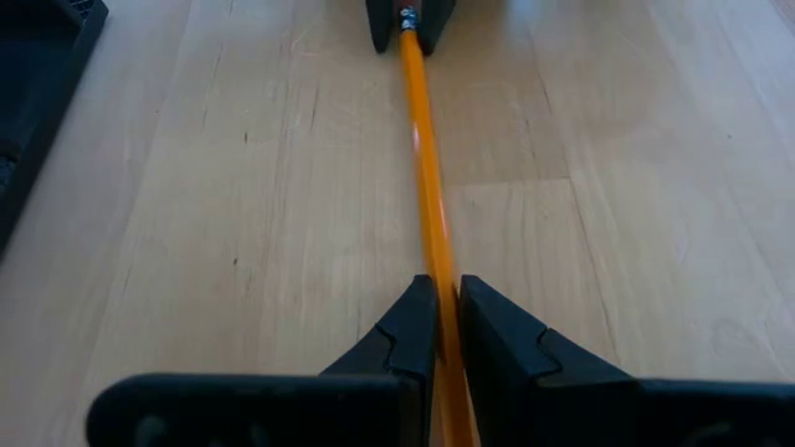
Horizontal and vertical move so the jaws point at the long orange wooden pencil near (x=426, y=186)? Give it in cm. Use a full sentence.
For a straight-on approach to the long orange wooden pencil near (x=426, y=186), shift the end effector 0.3 cm left and 2.8 cm up.
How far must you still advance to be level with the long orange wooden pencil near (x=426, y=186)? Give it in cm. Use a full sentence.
The axial distance from the jaws to the long orange wooden pencil near (x=426, y=186) is 1.0 cm.
